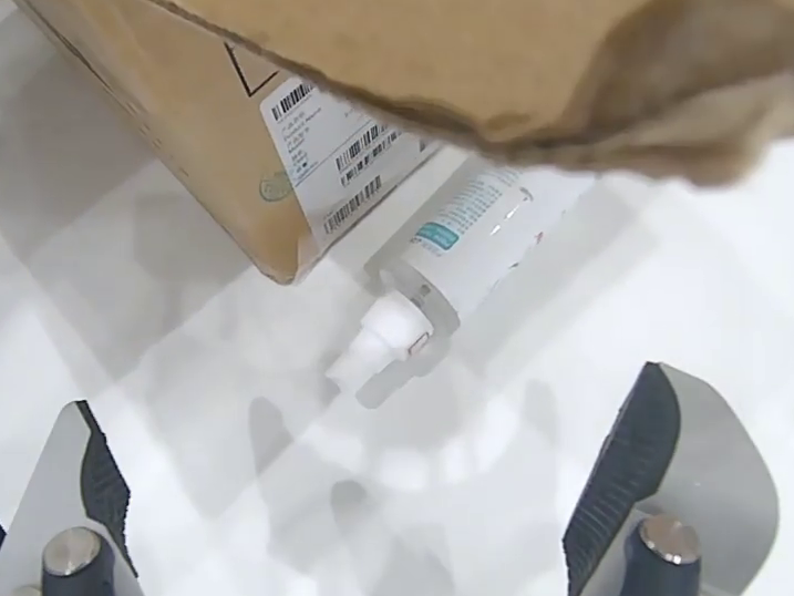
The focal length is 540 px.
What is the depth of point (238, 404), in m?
0.240
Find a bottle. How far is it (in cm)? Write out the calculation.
Location: (490, 215)
Edge pixels: (414, 233), (484, 298)
Apparent size = √((484 − 414)² + (298 − 233)²) = 96 px
Physical size ≈ 3.7 cm
Distance = focal length × physical size ÷ apparent size = 540 × 3.7 ÷ 96 = 20.8 cm
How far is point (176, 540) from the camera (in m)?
0.231
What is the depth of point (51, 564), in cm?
7.9
